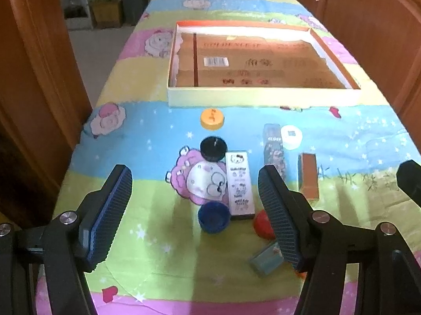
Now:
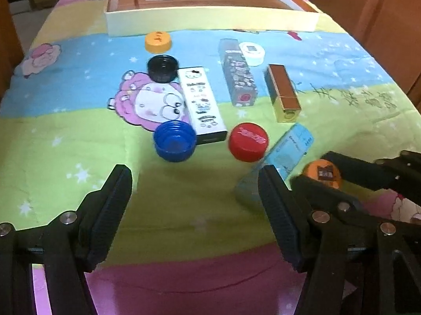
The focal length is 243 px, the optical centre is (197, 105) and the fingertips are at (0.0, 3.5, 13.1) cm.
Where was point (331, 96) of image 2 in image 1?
[353, 181]
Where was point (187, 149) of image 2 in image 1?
[222, 224]
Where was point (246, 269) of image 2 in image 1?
[246, 314]
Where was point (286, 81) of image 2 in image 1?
[313, 171]
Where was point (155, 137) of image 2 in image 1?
[199, 212]
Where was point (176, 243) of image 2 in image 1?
[199, 289]
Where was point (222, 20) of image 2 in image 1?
[270, 99]
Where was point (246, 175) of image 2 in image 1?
[262, 249]
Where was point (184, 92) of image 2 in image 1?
[227, 174]
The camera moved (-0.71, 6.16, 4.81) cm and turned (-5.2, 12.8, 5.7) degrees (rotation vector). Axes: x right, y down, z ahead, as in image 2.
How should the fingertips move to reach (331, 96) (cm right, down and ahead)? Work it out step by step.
Same point in image 1: (353, 181)
Lens distortion: too large to triangulate
Estimated depth ≈ 23.3 cm
Right of the camera ≈ 14.4 cm
Down from the camera ≈ -1.0 cm
Offset = (right, down, depth) − fingertips = (14.4, -1.0, 23.3) − (0.0, 3.5, 13.1) = (14.4, -4.5, 10.2) cm
Would closing now pinch that exact spot? no
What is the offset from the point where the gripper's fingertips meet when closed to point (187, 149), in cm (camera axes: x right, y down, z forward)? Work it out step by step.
Same point in image 1: (222, 224)
Lens distortion: too large to triangulate
Estimated depth ≈ 16.2 cm
Right of the camera = (x − centre x) × depth / focal length = (187 − 197) × 16.2 / 243 = -0.7 cm
Down from the camera = (y − centre y) × depth / focal length = (149 − 105) × 16.2 / 243 = 2.9 cm
Offset = (right, down, depth) − fingertips = (-0.7, 2.9, 16.2) − (0.0, 3.5, 13.1) = (-0.7, -0.6, 3.1) cm
Would closing now pinch that exact spot? no
